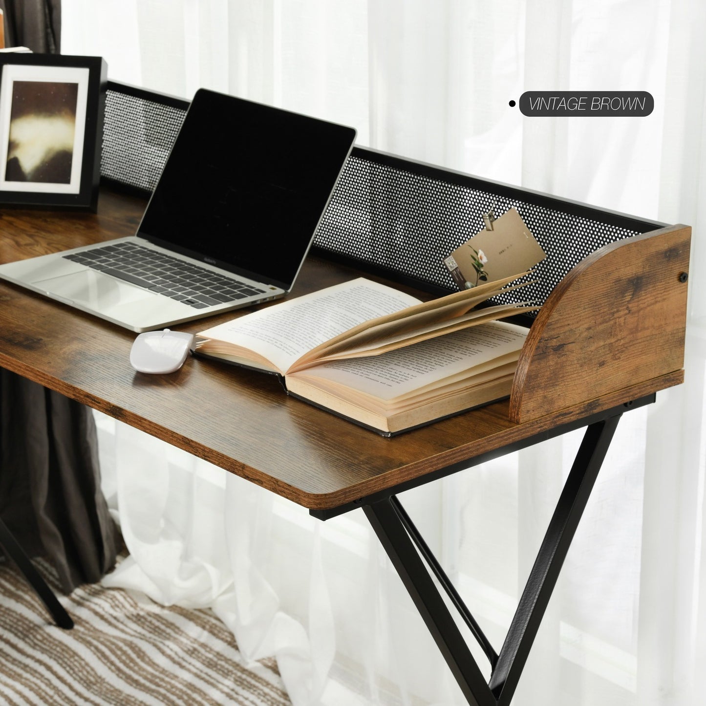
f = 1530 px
### please estimate depth for the beige envelope at pixel (496, 251)
In metres, please. Number only.
1.38

### Estimate the camera's range to the open book. In metres, please. Number only.
1.25

### I want to know how far the perforated metal panel at pixel (385, 201) is from the camera. In metres, please. Number only.
1.54

